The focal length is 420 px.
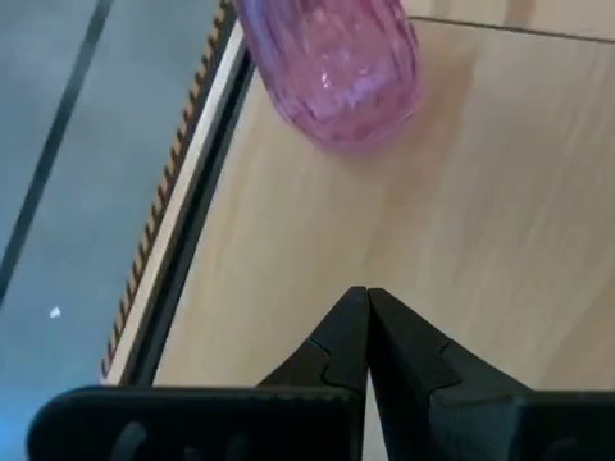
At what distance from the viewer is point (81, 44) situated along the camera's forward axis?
156.1cm

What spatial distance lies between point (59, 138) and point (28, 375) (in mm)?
826

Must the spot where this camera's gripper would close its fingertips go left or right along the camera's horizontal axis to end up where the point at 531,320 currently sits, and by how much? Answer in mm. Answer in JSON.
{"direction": "right", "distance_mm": 74}

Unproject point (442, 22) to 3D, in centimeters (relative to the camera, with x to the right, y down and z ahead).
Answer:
(6.4, -9.8, 19.1)

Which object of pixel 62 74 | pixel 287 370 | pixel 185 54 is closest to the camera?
pixel 287 370

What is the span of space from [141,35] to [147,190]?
0.557 m

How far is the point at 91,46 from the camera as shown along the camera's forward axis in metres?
1.542

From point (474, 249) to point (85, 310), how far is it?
4.877ft

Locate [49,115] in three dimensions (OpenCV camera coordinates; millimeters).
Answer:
(-940, -418, 1566)

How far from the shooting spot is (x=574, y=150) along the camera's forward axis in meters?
0.164

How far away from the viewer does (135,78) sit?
1.453m

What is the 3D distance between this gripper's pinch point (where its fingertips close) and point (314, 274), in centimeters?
8.9

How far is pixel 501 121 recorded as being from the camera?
17.6cm

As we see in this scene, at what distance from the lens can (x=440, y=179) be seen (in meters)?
0.182

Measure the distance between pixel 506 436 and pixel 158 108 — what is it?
151.8 centimetres

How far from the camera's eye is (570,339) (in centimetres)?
15.6

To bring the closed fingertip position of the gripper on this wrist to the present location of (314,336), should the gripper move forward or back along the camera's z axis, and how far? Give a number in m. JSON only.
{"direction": "back", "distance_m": 0.032}

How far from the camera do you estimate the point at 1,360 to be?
149.0cm

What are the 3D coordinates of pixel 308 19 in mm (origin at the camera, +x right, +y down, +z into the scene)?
(0, -66, 131)

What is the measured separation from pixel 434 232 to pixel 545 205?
1.81 inches

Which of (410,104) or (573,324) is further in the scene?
(410,104)

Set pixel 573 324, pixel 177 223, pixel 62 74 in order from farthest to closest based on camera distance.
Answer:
1. pixel 62 74
2. pixel 177 223
3. pixel 573 324

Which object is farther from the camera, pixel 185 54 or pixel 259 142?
pixel 185 54

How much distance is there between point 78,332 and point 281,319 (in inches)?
56.60

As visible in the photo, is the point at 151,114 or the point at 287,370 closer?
the point at 287,370

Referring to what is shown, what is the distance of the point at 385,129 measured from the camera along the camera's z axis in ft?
0.616

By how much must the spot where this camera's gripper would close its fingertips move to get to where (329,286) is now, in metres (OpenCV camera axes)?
(-0.006, 0.006, 0.085)
